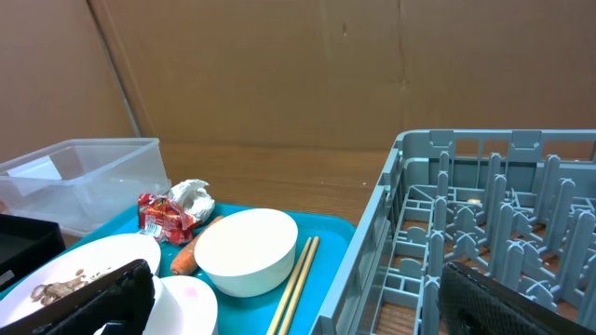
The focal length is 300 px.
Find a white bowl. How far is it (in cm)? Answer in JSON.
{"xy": [245, 249], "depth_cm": 34.6}
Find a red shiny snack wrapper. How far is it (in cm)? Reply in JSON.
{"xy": [166, 223], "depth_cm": 45.7}
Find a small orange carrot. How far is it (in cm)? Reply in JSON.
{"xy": [182, 266], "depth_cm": 35.8}
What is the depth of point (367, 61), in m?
0.571
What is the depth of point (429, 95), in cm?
54.9
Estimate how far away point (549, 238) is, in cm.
32.2
